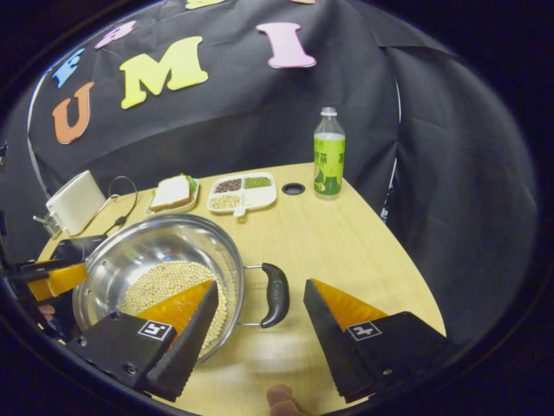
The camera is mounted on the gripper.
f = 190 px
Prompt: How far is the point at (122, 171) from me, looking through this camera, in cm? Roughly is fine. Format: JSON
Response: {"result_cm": 57}

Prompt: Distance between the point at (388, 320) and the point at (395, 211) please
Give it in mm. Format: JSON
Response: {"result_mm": 902}

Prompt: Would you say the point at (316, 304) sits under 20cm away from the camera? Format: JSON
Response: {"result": true}

